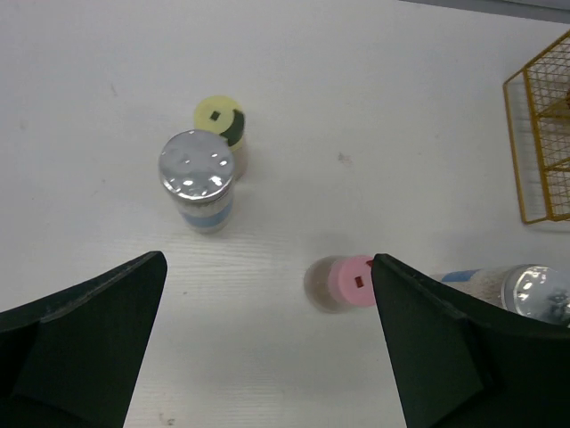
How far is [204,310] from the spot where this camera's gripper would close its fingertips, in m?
0.258

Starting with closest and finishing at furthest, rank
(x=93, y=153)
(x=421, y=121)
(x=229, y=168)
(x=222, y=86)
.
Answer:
(x=229, y=168) < (x=93, y=153) < (x=222, y=86) < (x=421, y=121)

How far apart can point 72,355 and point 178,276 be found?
309 mm

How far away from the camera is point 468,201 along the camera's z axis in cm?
45.8

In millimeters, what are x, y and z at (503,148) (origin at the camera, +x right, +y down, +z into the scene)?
(312, -100, 483)

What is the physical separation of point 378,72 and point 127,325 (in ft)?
1.553

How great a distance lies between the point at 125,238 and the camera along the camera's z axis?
384 mm

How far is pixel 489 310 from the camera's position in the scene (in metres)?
0.085

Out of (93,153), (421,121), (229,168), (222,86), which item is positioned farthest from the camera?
(421,121)

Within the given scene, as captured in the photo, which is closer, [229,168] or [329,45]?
[229,168]

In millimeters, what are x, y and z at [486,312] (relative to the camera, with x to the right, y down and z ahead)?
(50, 22, 83)

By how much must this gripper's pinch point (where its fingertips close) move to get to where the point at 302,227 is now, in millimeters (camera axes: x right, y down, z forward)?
(31, -8, 267)

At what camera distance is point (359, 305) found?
30.2cm

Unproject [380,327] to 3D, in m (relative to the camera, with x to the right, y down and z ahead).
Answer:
(0.116, 0.126, 0.406)

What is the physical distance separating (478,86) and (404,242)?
0.266 metres

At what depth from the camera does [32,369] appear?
0.230 ft

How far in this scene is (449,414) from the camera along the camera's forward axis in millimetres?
83

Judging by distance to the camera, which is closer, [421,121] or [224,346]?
[224,346]

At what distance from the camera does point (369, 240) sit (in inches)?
16.77

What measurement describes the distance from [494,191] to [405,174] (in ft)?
0.425

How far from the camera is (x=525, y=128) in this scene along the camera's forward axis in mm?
494

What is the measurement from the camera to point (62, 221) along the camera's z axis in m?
0.378

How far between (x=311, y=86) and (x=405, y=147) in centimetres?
14.9

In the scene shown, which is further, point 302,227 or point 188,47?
point 188,47

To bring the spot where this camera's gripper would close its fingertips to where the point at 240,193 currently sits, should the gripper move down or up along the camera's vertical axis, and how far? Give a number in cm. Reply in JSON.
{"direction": "up", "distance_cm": 4.8}

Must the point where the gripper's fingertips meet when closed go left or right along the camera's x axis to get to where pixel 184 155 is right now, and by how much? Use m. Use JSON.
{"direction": "left", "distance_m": 0.067}

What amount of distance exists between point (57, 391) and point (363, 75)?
0.490 metres
